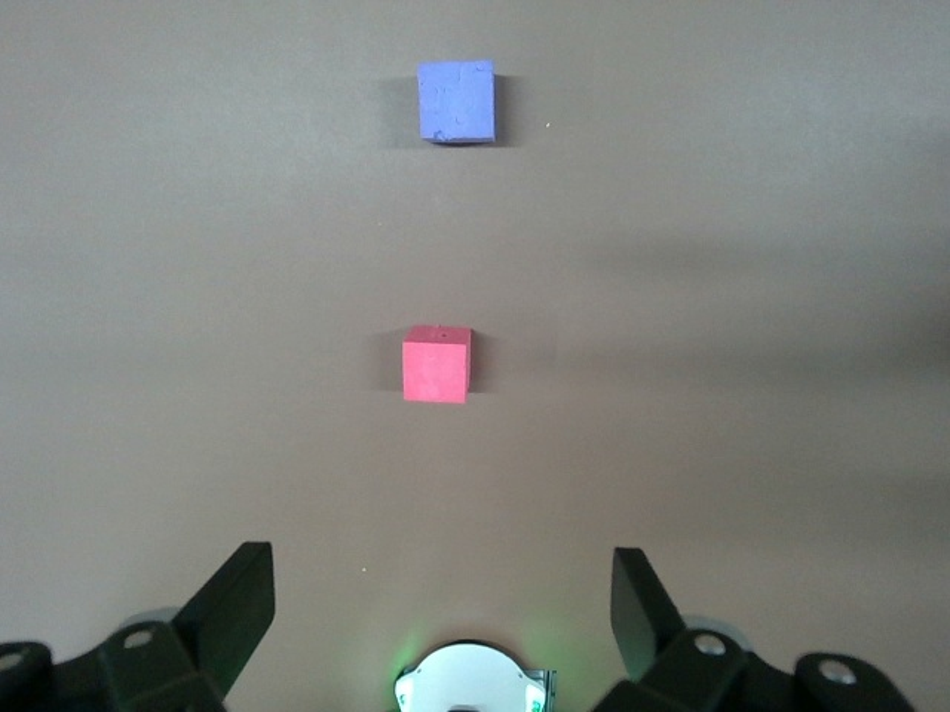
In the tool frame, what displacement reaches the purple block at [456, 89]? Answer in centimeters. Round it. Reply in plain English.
The TCP reaches the purple block at [456, 89] after a tool-frame translation of 1 centimeter to the left, 26 centimeters up and 33 centimeters forward.
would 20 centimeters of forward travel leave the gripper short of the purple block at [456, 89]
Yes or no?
yes
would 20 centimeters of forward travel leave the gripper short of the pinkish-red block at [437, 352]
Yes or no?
yes
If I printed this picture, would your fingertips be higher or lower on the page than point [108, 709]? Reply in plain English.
In the picture, the fingertips appear higher than point [108, 709].
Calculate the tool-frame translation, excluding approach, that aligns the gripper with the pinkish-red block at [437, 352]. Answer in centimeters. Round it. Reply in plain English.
Aligning the claw with the pinkish-red block at [437, 352] in the end effector's frame takes 3 centimeters to the left and 4 centimeters up.
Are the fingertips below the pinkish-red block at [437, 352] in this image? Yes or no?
Yes.
